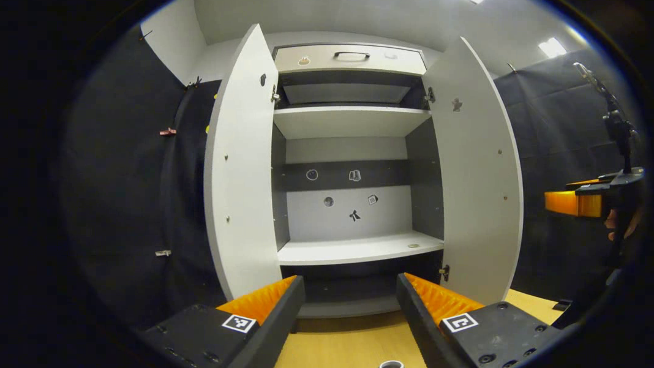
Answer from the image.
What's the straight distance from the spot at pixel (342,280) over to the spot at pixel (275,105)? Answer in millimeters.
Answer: About 742 mm
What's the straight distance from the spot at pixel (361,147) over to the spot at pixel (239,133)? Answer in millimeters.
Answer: About 536 mm
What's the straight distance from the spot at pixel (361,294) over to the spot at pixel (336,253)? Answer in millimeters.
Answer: About 220 mm
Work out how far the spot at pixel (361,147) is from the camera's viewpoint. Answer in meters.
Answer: About 0.754 m
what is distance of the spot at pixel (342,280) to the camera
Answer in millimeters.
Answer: About 688 mm
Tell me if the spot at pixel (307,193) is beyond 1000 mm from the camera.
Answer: Nope
